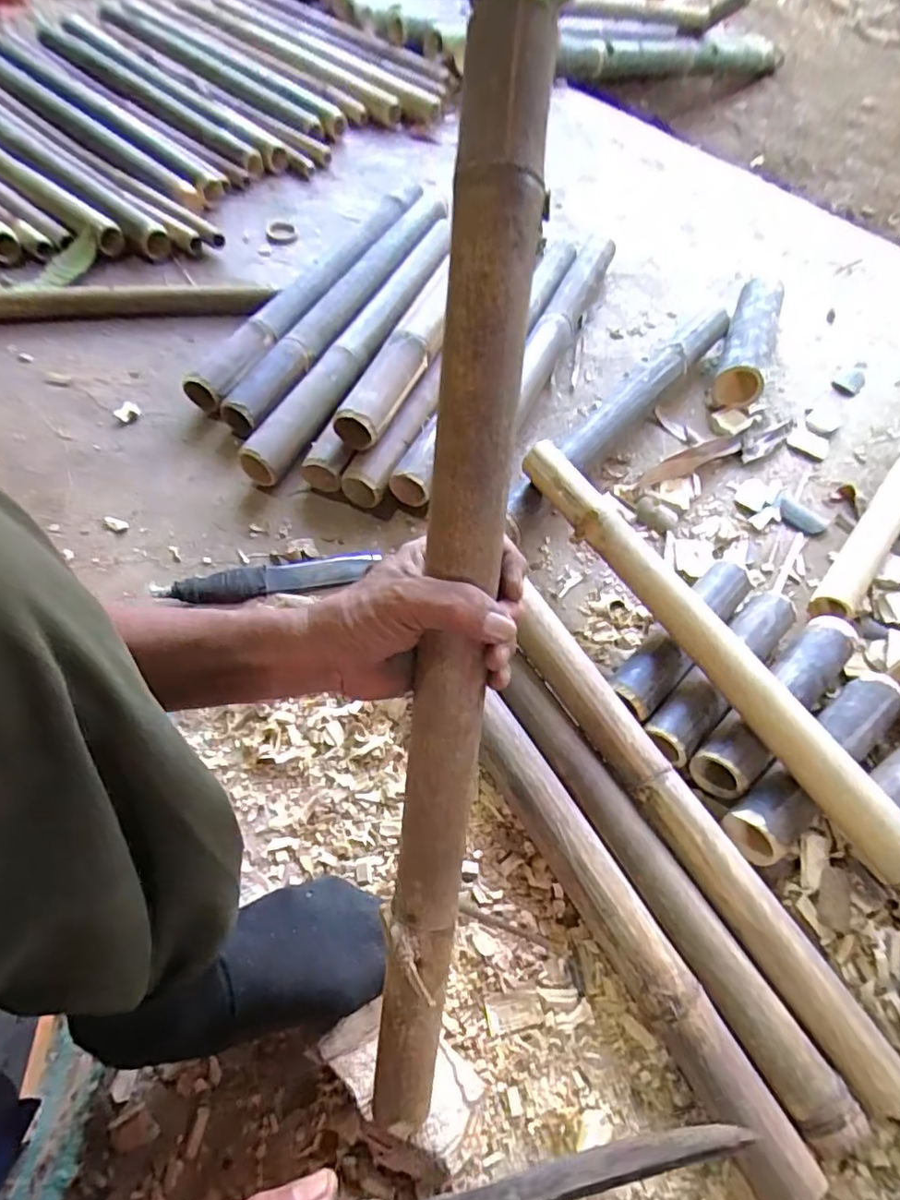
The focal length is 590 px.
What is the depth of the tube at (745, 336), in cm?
95.5
